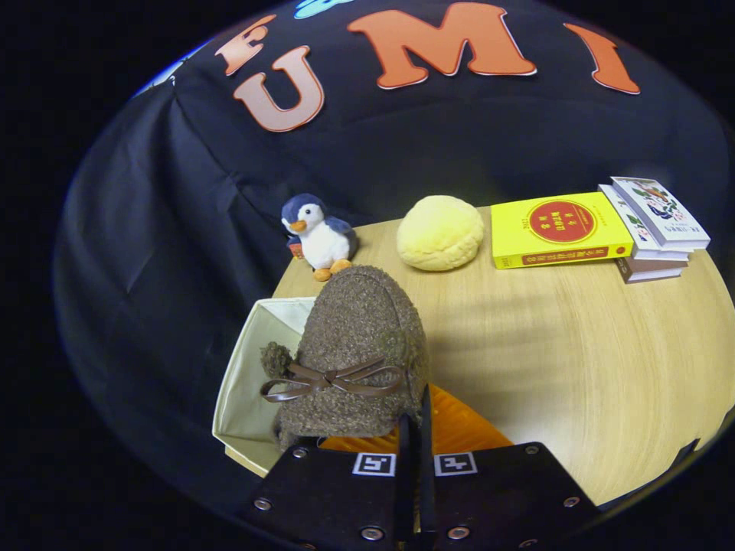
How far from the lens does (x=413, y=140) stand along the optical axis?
0.53 metres

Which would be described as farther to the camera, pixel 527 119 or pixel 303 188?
pixel 303 188

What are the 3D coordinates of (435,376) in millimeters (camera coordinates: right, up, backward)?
(94, -172, -333)

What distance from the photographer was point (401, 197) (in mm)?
697

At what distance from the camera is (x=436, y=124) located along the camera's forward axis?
0.47 meters

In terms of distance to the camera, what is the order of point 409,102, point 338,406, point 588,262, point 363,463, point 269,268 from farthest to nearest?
1. point 269,268
2. point 409,102
3. point 588,262
4. point 338,406
5. point 363,463

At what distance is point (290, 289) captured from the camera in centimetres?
64.7

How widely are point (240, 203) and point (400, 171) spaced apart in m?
0.62

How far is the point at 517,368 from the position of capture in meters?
0.28

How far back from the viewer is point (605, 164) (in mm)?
336

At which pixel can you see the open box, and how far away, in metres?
(246, 383), 0.303 metres

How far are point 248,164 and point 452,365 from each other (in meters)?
0.95

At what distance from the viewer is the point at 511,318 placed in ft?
1.09

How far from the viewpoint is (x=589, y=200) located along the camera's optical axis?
1.076ft

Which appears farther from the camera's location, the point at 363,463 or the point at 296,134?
the point at 296,134

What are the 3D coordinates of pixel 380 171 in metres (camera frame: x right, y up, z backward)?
(0.023, 0.331, -0.647)

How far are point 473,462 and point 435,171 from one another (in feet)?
2.19

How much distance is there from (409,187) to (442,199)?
0.24m
